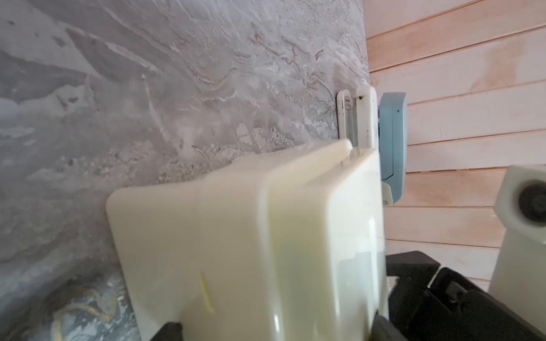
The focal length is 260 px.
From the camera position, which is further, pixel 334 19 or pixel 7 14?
pixel 334 19

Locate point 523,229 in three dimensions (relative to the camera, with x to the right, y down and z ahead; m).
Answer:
(0.127, 0.028, 0.132)

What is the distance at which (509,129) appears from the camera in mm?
408

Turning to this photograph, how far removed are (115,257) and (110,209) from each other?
2.1 cm

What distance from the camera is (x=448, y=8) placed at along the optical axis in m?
0.409

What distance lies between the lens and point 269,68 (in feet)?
0.679

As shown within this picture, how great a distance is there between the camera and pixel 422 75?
45.2 cm

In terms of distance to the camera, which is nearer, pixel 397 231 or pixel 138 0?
pixel 138 0

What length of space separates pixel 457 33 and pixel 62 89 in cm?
50.5

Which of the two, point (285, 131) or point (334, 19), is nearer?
point (285, 131)

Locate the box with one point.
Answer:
(251, 245)

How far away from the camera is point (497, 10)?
380 millimetres

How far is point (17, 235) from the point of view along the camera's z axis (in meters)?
0.088

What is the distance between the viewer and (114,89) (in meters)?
0.116

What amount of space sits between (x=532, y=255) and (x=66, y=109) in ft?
0.723

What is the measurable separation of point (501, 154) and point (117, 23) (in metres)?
0.527

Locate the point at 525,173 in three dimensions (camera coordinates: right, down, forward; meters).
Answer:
(0.128, 0.002, 0.134)

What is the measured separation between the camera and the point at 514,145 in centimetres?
40.8
